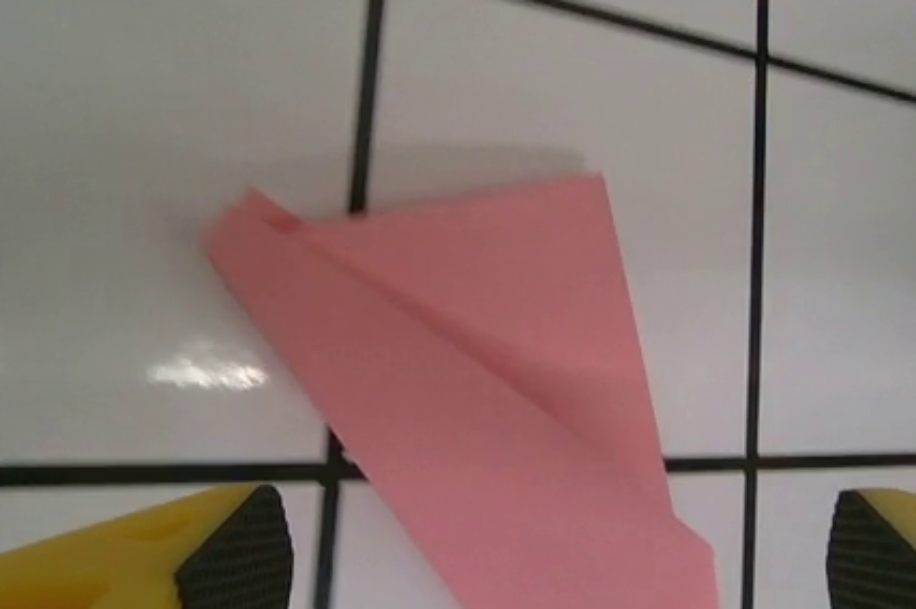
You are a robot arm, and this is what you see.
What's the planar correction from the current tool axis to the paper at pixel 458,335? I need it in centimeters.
2.0 to the left, then 2.4 down
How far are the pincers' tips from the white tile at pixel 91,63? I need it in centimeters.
11.1
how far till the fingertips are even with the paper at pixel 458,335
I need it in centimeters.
7.2
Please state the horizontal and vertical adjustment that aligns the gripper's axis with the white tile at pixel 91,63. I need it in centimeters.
7.9 to the left, then 3.2 up
